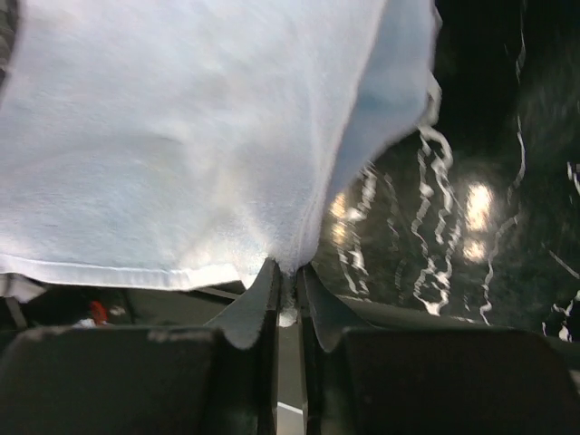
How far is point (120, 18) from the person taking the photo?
223 mm

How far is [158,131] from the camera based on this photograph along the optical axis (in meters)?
0.223

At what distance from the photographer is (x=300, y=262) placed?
5.41 inches

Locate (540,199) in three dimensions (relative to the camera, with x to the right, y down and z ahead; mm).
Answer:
(149, -13, 212)

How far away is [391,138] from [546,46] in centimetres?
9.1

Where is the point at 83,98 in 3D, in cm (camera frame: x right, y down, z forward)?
(-13.9, -8.2, 23.3)

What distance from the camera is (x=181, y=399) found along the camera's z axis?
0.033 meters

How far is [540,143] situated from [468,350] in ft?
0.711

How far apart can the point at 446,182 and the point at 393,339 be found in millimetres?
222

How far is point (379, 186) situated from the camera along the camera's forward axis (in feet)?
0.833

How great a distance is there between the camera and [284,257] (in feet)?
0.462

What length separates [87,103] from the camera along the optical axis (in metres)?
0.233

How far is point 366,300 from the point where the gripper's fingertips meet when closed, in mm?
168

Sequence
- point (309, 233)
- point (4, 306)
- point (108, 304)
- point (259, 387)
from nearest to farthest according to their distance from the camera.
point (259, 387) → point (309, 233) → point (4, 306) → point (108, 304)

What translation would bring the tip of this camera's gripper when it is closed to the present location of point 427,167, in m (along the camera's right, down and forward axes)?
(0.090, -0.055, 0.085)

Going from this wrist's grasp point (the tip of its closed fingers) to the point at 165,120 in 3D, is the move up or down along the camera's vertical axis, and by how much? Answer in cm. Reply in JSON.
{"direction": "up", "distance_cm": 8.2}

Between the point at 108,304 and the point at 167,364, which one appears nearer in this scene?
the point at 167,364

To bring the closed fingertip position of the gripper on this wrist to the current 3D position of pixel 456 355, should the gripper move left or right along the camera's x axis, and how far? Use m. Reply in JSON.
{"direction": "right", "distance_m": 0.017}

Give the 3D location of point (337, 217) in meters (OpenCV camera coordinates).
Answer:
(0.034, -0.003, 0.279)

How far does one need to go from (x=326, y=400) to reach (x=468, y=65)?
0.686 ft

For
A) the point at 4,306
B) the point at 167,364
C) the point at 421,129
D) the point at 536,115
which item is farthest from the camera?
the point at 4,306

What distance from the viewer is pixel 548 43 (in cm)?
18.3

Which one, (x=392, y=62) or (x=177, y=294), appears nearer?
(x=392, y=62)

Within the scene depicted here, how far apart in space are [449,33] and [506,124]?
62mm

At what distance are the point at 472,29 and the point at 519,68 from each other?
0.033 m

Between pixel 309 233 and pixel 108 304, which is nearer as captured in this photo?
pixel 309 233

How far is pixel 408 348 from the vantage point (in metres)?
0.033
